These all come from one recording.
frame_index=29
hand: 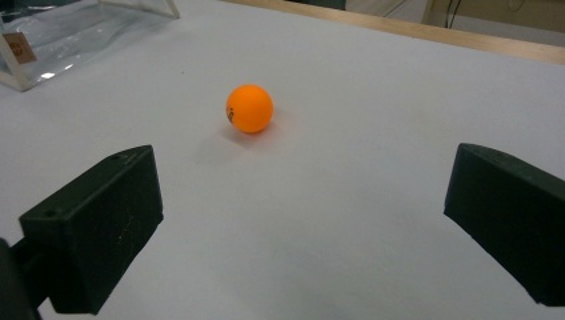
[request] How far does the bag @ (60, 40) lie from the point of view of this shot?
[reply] 42.6 cm
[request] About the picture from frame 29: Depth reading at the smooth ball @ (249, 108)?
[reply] 23.3 cm
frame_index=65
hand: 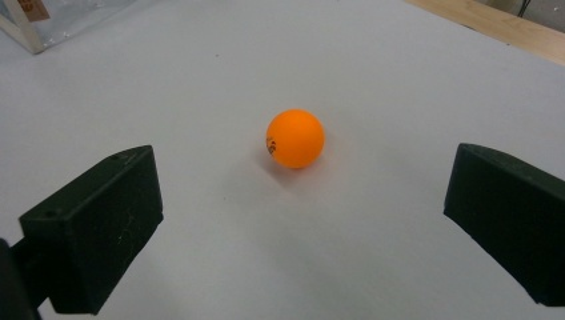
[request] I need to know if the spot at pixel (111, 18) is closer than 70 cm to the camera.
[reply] yes
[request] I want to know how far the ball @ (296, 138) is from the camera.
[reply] 18.7 cm
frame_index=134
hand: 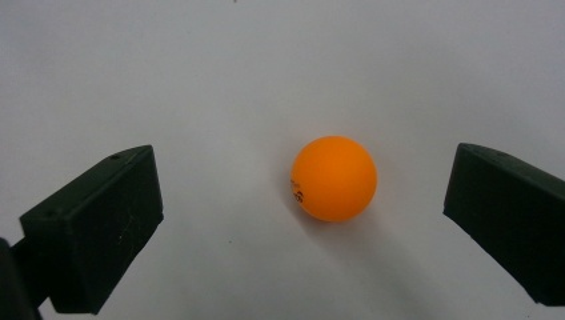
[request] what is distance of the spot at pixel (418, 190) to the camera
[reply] 15.4 cm
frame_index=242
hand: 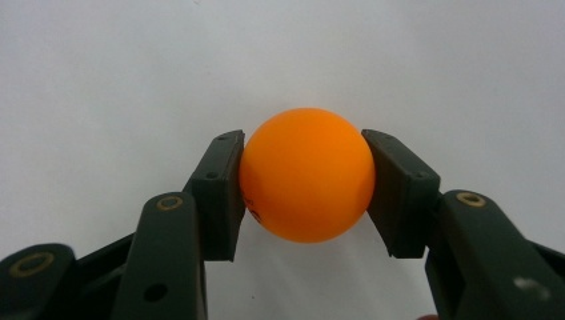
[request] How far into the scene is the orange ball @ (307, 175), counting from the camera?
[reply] 8.3 cm
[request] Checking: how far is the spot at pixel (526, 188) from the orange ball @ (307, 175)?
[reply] 10.7 cm
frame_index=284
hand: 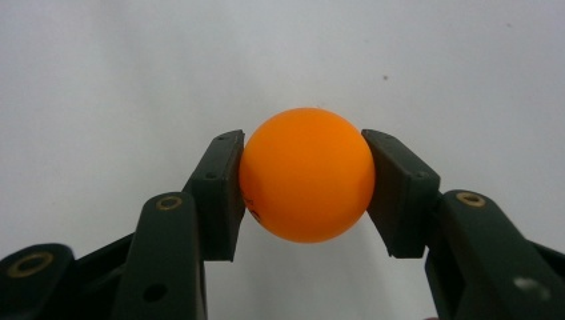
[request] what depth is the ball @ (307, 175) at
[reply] 8.4 cm
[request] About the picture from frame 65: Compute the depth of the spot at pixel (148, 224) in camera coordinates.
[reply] 8.1 cm
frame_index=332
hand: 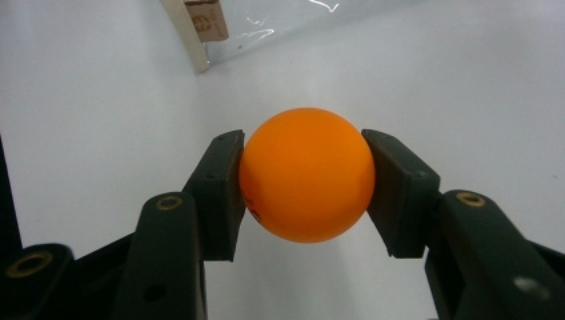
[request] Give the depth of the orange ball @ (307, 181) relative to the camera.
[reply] 8.4 cm
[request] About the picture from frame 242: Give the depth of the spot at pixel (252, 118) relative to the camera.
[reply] 13.3 cm
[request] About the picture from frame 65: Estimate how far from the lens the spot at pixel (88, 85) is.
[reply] 26.3 cm
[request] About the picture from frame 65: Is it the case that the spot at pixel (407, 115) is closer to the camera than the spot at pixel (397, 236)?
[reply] no
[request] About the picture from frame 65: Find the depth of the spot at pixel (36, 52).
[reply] 28.7 cm
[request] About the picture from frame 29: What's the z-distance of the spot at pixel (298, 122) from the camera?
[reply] 26.6 cm
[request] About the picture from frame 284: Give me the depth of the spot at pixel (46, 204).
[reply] 17.2 cm
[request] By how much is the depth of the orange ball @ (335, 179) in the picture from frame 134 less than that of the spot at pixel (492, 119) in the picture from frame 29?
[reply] 12.8 cm
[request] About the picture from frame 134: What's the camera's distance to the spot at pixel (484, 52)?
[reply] 17.3 cm
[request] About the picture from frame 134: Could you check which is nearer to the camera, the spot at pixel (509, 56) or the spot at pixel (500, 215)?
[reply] the spot at pixel (500, 215)
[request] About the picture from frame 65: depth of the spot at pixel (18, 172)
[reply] 21.2 cm
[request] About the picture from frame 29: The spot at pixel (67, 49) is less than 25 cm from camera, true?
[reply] no
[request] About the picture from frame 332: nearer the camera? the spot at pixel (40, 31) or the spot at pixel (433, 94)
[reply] the spot at pixel (433, 94)
